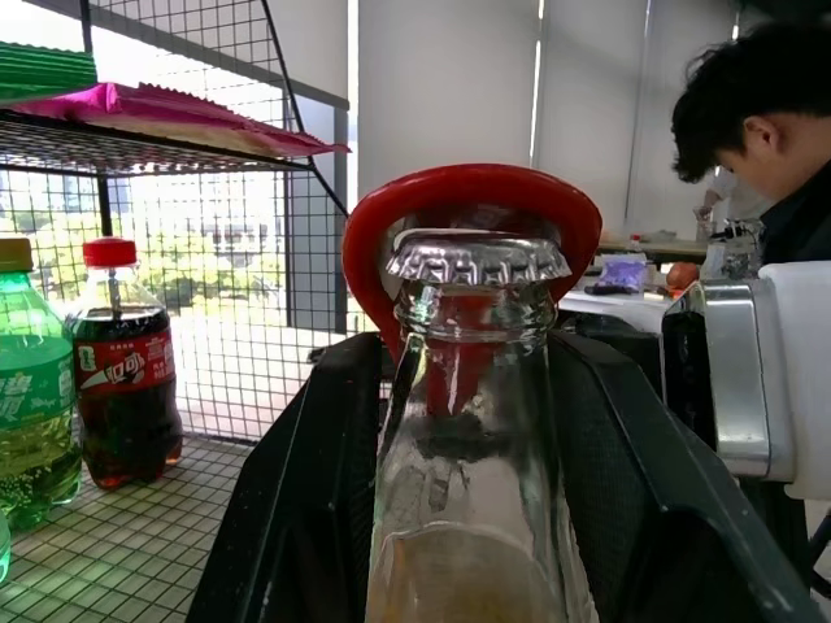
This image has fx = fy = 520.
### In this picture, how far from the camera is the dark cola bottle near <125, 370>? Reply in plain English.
Measured from the camera, the dark cola bottle near <125, 370> is 31.1 centimeters away.

